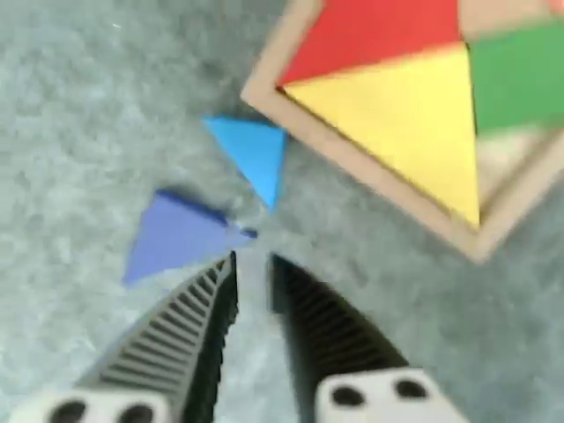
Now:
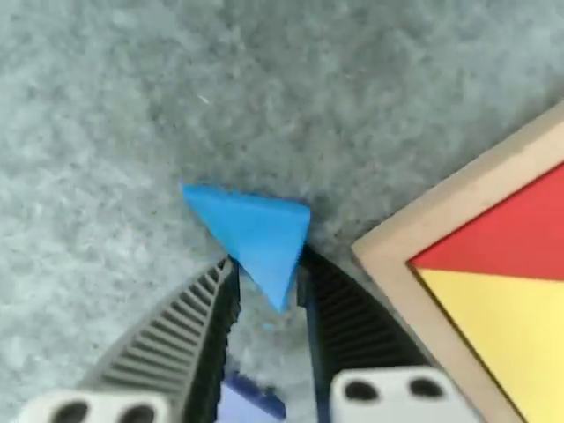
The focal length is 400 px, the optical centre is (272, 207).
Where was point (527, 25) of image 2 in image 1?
out of view
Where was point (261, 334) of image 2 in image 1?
[213, 166]
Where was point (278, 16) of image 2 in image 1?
out of view
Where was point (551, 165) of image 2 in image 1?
out of view
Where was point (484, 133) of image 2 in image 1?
out of view
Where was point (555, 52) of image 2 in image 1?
out of view
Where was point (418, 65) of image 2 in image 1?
out of view
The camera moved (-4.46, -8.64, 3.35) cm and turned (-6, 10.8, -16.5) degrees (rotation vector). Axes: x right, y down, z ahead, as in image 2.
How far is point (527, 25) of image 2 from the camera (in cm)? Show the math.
Match in image 1: out of view, so can't triangulate
Depth by eye ≈ 9.8 cm
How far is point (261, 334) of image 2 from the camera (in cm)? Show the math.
Match in image 1: (213, 166)
Lens distortion: small
With the camera's turn undone = (213, 166) rotated by (6, -10.8, 16.5) degrees = (153, 93)
Shift in y = 93 - 334 = -241 px
Pixels from centre = 93 - 207 = -114 px
Depth = (focal length * move down - pixels from centre * move ahead) / shift = (400 * (-8.64) - (-114) * 3.35) / (-241) = (-3456 - (-381.9)) / (-241) = -3074.1 / (-241) = 12.8 cm
